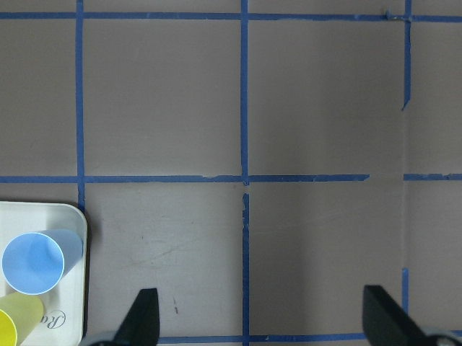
remaining end effector advance to the cup at pixel 37,259:
29.2 centimetres
the cup at pixel 37,259 lateral displacement from the jaws:
28.5 centimetres left
